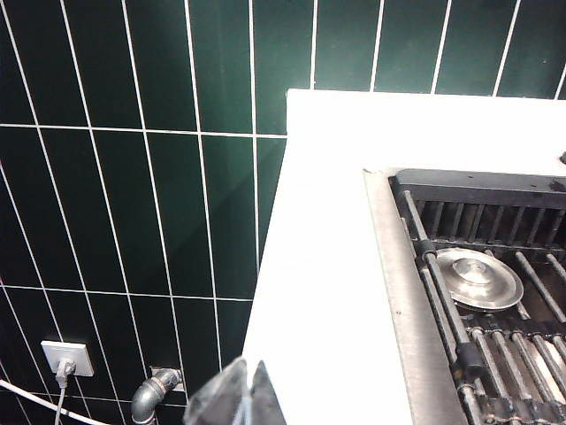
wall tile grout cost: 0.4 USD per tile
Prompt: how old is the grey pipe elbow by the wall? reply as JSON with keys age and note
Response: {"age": null, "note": "can't tell from a photo"}

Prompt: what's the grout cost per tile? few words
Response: 0.4 USD per tile

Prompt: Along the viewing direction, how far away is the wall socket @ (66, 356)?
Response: 0.801 m.

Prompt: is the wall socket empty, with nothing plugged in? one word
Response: No

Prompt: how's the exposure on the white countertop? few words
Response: overexposed, blown out to white

